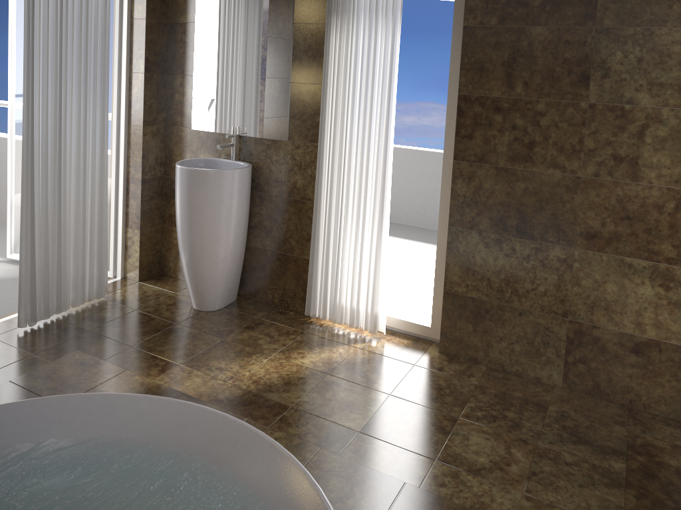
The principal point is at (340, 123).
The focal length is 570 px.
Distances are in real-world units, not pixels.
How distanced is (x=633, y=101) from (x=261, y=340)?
228cm

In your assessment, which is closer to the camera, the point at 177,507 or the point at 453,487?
the point at 177,507

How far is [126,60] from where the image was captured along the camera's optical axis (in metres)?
3.84

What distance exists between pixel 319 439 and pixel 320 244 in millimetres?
1236

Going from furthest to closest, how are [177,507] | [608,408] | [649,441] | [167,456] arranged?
[608,408], [649,441], [167,456], [177,507]

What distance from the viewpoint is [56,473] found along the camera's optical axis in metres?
1.97

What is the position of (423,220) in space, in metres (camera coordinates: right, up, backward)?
(0.86, -1.00, -5.89)

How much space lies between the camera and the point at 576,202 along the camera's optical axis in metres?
2.79

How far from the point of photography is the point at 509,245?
2.95 meters

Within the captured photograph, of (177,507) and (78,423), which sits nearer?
(177,507)

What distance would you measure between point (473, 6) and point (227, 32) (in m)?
1.60

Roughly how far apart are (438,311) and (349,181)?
34.9 inches

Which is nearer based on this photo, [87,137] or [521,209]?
[521,209]

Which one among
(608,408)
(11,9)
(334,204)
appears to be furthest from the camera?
(11,9)

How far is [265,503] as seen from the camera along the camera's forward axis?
6.18 ft

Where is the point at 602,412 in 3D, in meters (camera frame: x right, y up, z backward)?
(1.22, -1.35, -2.66)

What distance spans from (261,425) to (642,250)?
1.86m

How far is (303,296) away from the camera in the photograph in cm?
355

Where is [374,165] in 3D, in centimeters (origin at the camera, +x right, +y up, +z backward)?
(19, -24, -326)

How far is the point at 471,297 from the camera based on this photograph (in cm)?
305

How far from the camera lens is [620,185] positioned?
269 cm

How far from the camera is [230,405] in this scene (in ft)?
8.39

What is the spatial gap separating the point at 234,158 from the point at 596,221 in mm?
2141
